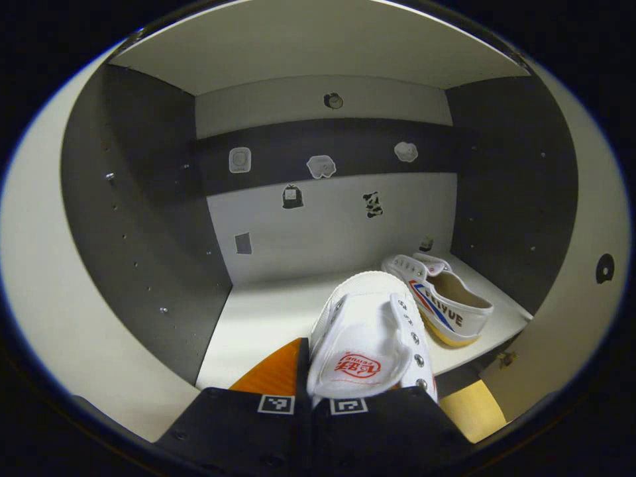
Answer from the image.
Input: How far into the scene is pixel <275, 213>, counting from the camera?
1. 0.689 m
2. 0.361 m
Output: 2.
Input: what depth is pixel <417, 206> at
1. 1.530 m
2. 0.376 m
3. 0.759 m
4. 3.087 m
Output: 2.
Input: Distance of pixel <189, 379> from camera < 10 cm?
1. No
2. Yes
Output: 1.
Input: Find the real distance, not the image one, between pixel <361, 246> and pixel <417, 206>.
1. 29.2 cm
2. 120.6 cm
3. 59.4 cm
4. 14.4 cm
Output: 4.
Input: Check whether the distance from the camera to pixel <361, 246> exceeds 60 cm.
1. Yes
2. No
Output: 2.
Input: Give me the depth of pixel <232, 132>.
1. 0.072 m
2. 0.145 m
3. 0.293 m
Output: 3.
